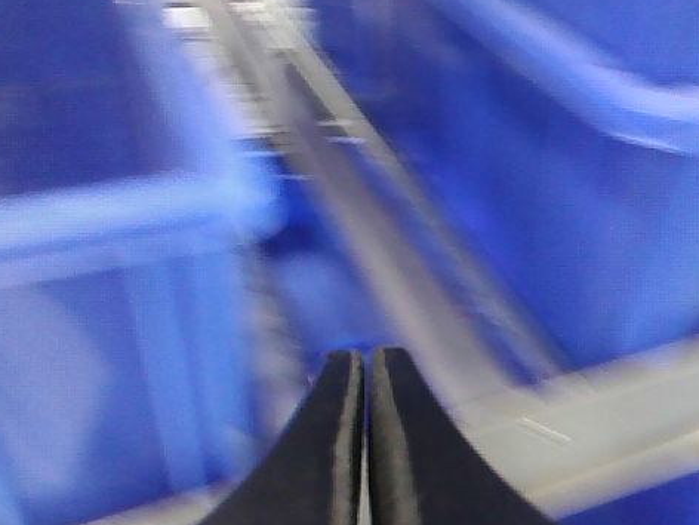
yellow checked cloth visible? No
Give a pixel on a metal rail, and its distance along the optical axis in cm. <376, 258>, 49.1 centimetres
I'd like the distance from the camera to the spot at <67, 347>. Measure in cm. About 26.7 centimetres
